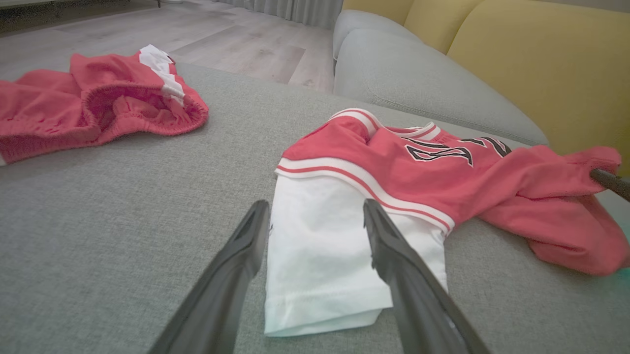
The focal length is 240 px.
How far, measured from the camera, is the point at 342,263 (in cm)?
15.3

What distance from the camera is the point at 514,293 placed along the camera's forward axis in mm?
171

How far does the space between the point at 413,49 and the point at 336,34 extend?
106.2 centimetres

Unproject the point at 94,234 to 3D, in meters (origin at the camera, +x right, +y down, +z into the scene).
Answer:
(-0.136, 0.029, 0.143)

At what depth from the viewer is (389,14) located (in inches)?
90.37

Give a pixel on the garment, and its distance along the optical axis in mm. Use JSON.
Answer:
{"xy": [432, 182], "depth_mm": 207}

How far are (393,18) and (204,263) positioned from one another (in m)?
2.87

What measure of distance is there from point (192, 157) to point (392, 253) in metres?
0.19

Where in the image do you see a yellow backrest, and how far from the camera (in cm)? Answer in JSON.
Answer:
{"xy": [541, 64], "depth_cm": 75.1}

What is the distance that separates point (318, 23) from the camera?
3.16 m

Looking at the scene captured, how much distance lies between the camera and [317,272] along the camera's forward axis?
0.485 feet

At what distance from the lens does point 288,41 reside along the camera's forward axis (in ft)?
7.28

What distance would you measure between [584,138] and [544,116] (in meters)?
0.15

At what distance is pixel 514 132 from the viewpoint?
59.3cm

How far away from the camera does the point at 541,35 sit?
0.78 meters

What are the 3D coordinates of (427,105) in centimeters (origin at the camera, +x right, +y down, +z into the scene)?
(26.8, -19.9, 57.3)

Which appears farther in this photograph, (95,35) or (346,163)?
(95,35)

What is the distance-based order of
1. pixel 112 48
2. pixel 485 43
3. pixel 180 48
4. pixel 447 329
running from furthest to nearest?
pixel 180 48, pixel 112 48, pixel 485 43, pixel 447 329

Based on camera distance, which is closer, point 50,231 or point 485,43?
point 50,231
